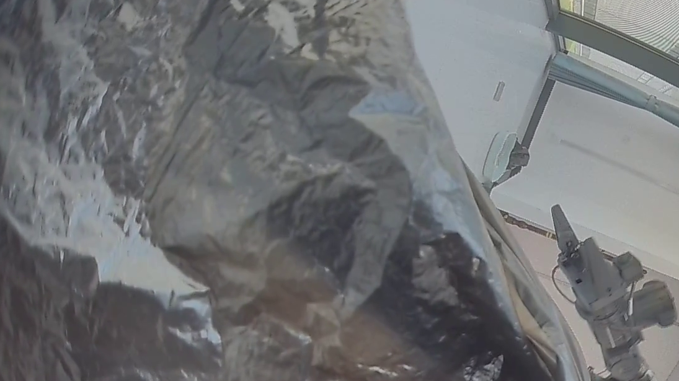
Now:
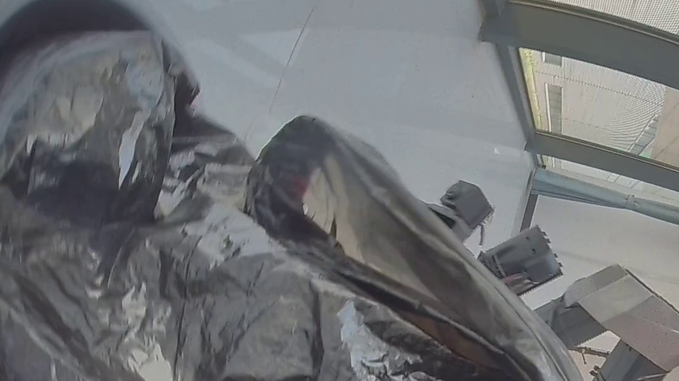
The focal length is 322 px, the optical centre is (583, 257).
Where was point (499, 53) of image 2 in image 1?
out of view
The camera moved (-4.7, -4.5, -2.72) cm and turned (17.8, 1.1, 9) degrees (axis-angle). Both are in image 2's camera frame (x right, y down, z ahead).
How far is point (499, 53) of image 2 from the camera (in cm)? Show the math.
In image 1: out of view, so can't triangulate
Depth ≈ 107.2 cm
